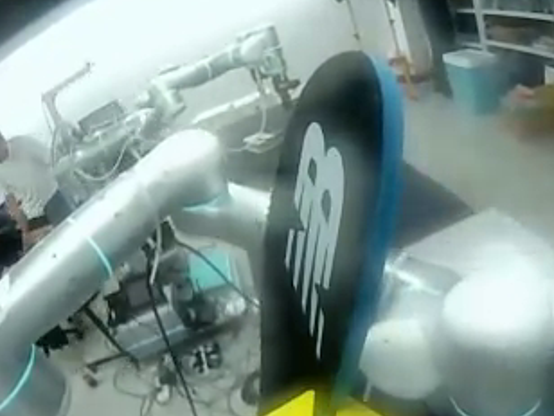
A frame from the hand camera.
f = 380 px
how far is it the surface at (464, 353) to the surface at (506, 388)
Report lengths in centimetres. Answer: Taking depth into account, the surface at (464, 353) and the surface at (506, 388) are 5.2 centimetres apart.
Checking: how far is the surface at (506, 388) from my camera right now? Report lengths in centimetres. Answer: Seen from the camera, the surface at (506, 388) lies at a depth of 24.2 centimetres.
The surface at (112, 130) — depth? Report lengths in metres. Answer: Looking through the camera, the surface at (112, 130) is about 1.701 metres away.
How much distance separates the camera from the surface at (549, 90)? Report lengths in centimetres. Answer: In camera coordinates, the surface at (549, 90) has a depth of 253.9 centimetres.
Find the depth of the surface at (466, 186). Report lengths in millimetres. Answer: From the lens, the surface at (466, 186) is about 2554 millimetres away.
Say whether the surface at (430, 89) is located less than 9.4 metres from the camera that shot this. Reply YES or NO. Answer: YES
